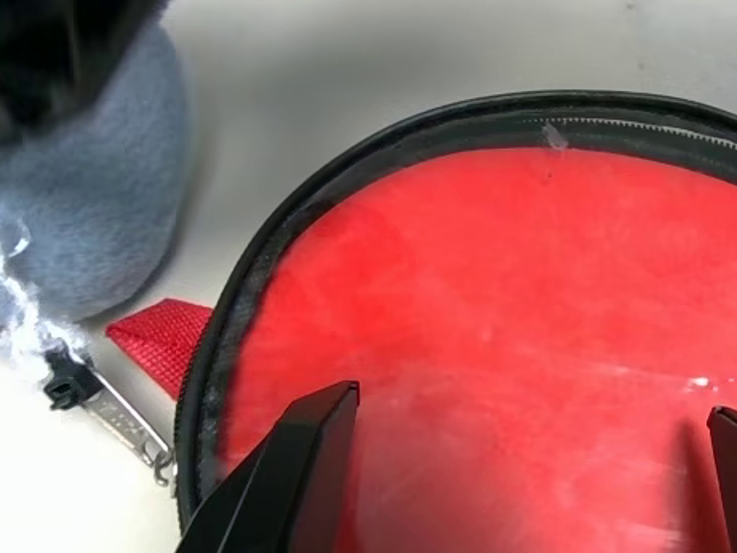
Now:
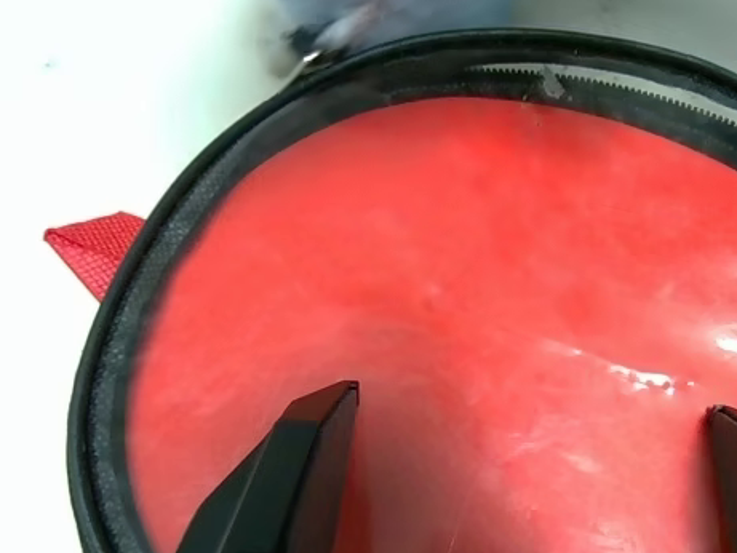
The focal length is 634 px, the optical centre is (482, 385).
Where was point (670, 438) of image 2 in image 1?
[684, 358]
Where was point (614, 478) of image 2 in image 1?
[636, 388]
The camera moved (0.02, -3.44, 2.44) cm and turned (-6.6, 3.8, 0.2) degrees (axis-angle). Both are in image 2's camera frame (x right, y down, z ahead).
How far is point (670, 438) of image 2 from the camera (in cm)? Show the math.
In image 1: (684, 358)
Lens distortion: small
Corrected for the turn = (684, 358) rotated by (6.6, -3.8, -0.2) degrees = (640, 285)
Parallax in y = 285 - 438 = -153 px
Pixels from centre = 285 - 385 = -100 px
Depth = (focal length · move down - pixels from centre · move ahead) / parallax = (634 · (-3.44) - (-100) · 2.44) / (-153) = (-2180.96 - (-244)) / (-153) = -1936.96 / (-153) = 12.7 cm
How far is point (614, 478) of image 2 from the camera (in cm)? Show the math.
In image 1: (636, 388)
Lens distortion: small
Corrected for the turn = (636, 388) rotated by (6.6, -3.8, -0.2) degrees = (593, 315)
Parallax in y = 315 - 478 = -163 px
Pixels from centre = 315 - 385 = -70 px
Depth = (focal length · move down - pixels from centre · move ahead) / parallax = (634 · (-3.44) - (-70) · 2.44) / (-163) = (-2180.96 - (-170.8)) / (-163) = -2010.16 / (-163) = 12.3 cm
